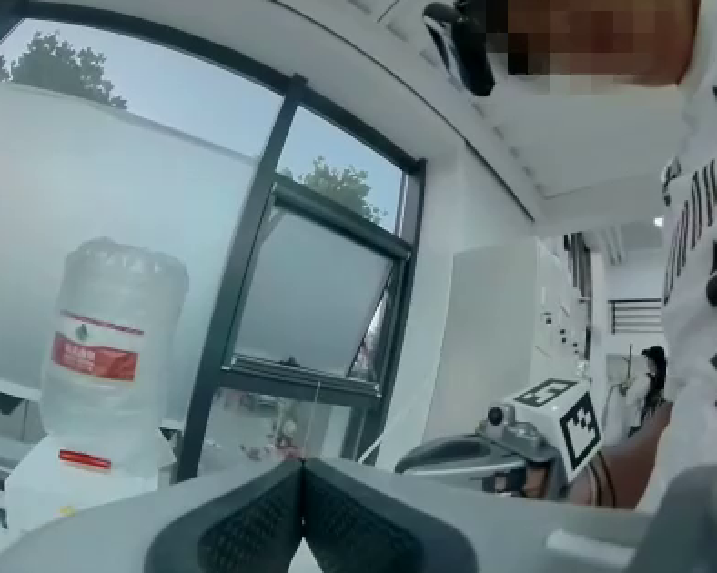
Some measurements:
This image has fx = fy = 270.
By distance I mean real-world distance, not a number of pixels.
Input: Find the distance between the spot at (241, 548) and the spot at (450, 442). Roughly is fine. Answer in a sentence.
Output: The direct distance between the spot at (241, 548) and the spot at (450, 442) works out to 232 mm.
Input: Please estimate how far the spot at (361, 95) lies from the spot at (95, 311). Roughly is fine. Answer in a sentence.
Output: The direct distance between the spot at (361, 95) and the spot at (95, 311) works out to 1610 mm.
Input: What depth would a depth sensor at the camera report for the spot at (450, 442)? Roughly is fine. Answer in a sentence.
Output: The spot at (450, 442) appears at a camera distance of 235 mm.
Input: Guess how far the spot at (141, 415) is from the lens. Roughly is fine. Answer in a sentence.
Output: The estimated depth of the spot at (141, 415) from the camera is 381 mm.
Input: How far off is the spot at (241, 548) from whoever took this picture? Roughly is fine. Answer in a sentence.
Output: Looking through the camera, the spot at (241, 548) is about 50 mm away.
Input: How far into the scene is the spot at (361, 95), counting from the camera? Roughly is fine. Answer in a sentence.
Output: The range from the camera to the spot at (361, 95) is 1415 mm.
Input: Give me the depth of the spot at (301, 428). Roughly is fine. Answer in a sentence.
Output: The depth of the spot at (301, 428) is 1309 mm.
Input: Along the viewing direction, how far away is the spot at (95, 311)? Roughly is fine. Answer in a sentence.
Output: The spot at (95, 311) lies at roughly 341 mm from the camera.
